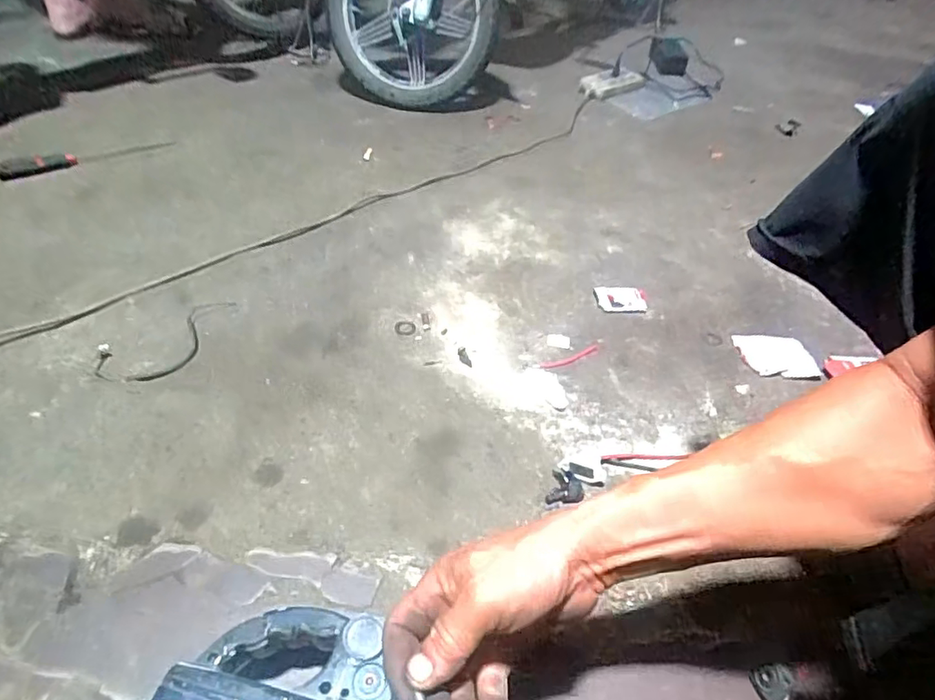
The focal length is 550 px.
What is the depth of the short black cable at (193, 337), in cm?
70.3
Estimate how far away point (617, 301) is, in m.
0.837
